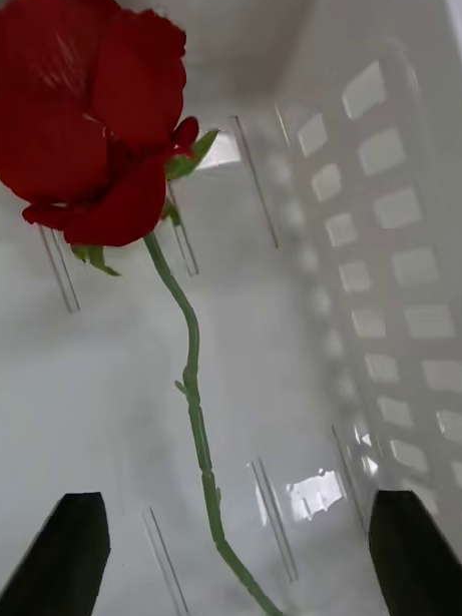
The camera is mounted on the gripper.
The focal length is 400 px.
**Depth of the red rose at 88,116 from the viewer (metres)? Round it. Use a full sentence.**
Measured from the camera, the red rose at 88,116 is 0.12 m away.

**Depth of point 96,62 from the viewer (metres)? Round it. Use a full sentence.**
Measured from the camera, point 96,62 is 0.12 m away.

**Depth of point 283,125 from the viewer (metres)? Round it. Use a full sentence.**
Measured from the camera, point 283,125 is 0.22 m away.

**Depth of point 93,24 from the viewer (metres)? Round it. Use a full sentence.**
Measured from the camera, point 93,24 is 0.12 m away.

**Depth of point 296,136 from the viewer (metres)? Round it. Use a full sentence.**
Measured from the camera, point 296,136 is 0.21 m away.

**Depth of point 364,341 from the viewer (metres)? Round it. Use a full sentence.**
Measured from the camera, point 364,341 is 0.21 m away.

